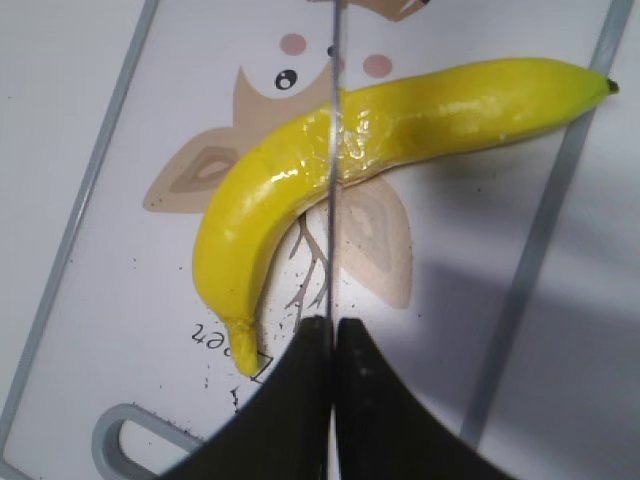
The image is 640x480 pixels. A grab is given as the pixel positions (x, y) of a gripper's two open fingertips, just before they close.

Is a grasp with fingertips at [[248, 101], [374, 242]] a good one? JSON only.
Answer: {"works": true}

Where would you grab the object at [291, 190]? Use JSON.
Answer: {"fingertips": [[295, 92], [387, 208]]}

